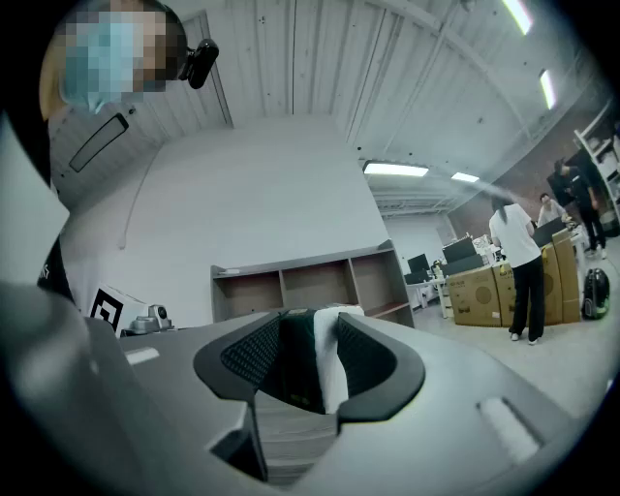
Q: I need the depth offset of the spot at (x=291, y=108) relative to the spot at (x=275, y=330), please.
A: Just about 3.7 feet.
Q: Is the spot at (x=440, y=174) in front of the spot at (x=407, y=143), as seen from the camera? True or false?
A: false
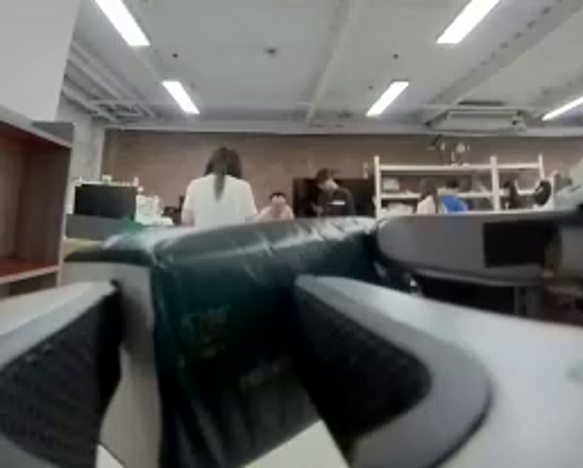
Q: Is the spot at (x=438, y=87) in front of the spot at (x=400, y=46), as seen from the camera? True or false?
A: false
